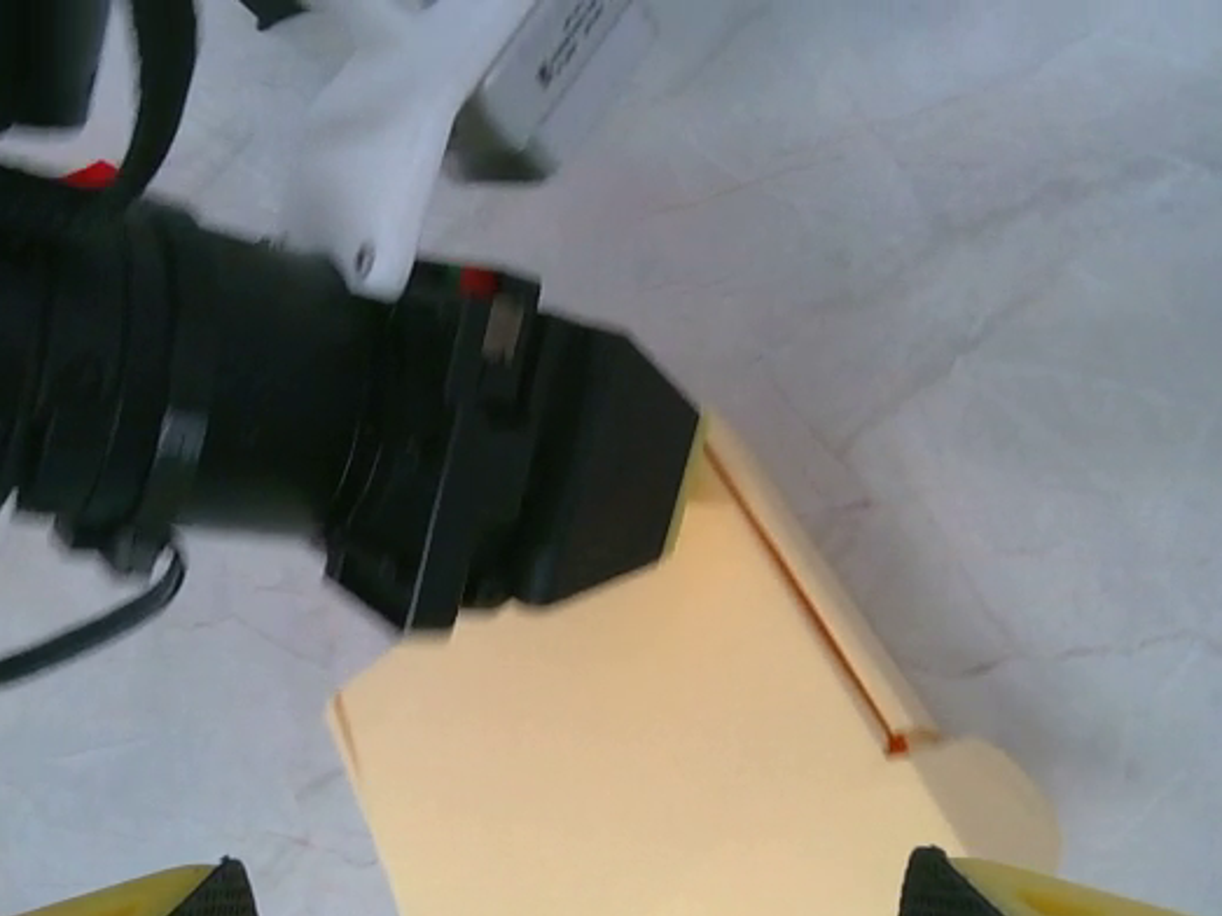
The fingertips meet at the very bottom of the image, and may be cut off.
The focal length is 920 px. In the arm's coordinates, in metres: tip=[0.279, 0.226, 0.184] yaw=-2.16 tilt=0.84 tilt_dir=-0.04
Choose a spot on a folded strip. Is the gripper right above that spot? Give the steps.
Folded strip: pixel (830, 622)
Spot straight below the gripper: (863, 839)
Gap right in the picture ≈ -0.005 m
Gap up in the picture ≈ 0.049 m
Picture right, in the arm's axes = (cos(yaw), sin(yaw)) = (cos(-2.16), sin(-2.16)) = (-0.556, -0.831)
Picture up, in the arm's axes = (-sin(yaw), cos(yaw)) = (0.831, -0.556)
Move = gap right × picture right + gap up × picture up = -0.005 × (-0.556, -0.831) + 0.049 × (0.831, -0.556) = (0.043, -0.023) m
New position = tip + move = (0.279, 0.226) + (0.043, -0.023) = (0.322, 0.203) m
Length of the move = √(0.043² + (-0.023)²) = 0.049 m
Lined up (within 0.02 m)? 0.049 ≥ 0.02, so no
